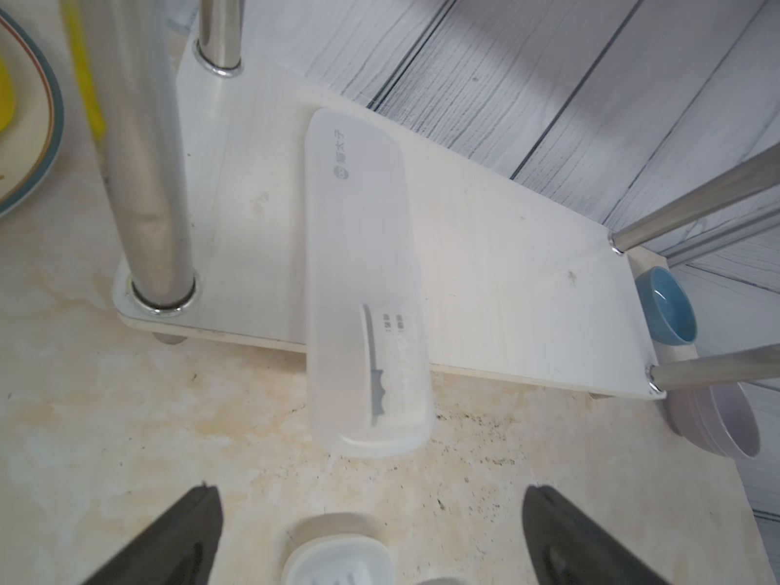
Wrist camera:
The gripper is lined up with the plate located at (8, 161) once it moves 0.203 m left and 0.075 m up.
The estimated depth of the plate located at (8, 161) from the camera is 0.188 m.
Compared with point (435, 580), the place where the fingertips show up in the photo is higher.
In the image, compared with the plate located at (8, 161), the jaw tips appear lower.
